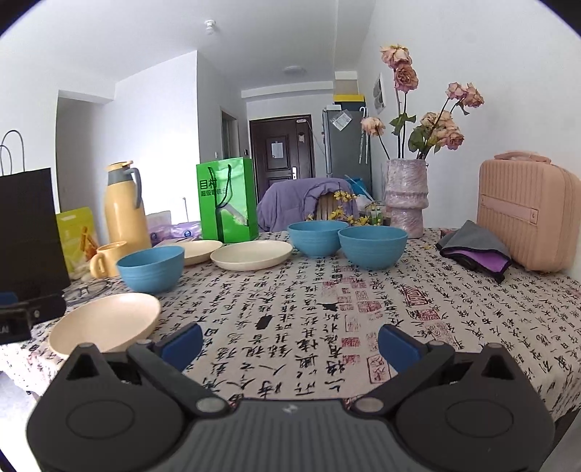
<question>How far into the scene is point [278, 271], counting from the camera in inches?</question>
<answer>22.9 in</answer>
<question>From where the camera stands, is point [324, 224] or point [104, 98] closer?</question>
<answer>point [324, 224]</answer>
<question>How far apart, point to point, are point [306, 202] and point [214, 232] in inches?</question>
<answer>29.4 in</answer>
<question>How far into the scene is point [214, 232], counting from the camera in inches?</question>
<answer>35.0 in</answer>
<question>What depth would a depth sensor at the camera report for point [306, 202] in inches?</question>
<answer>59.3 in</answer>
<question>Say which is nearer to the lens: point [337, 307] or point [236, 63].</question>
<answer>point [337, 307]</answer>
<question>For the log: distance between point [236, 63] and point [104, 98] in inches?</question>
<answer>78.4 in</answer>
